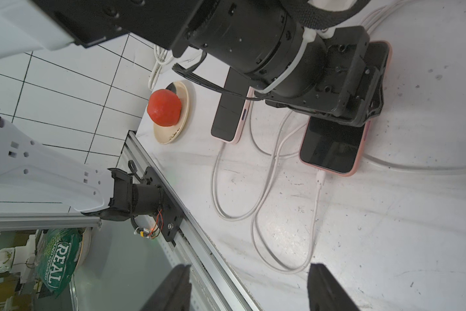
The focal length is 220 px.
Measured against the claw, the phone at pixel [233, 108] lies left.
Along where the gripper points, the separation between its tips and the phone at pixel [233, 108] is thirty-four centimetres.
